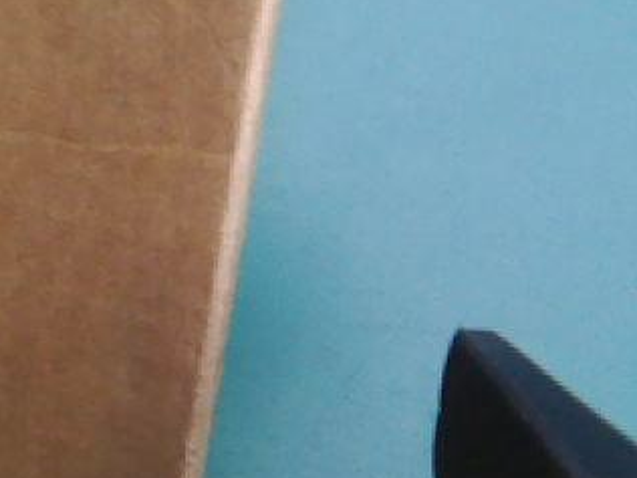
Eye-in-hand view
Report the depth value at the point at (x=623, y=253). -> 26.7 cm
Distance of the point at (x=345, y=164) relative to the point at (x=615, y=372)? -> 8.5 cm
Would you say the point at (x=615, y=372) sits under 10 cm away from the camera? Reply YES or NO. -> NO
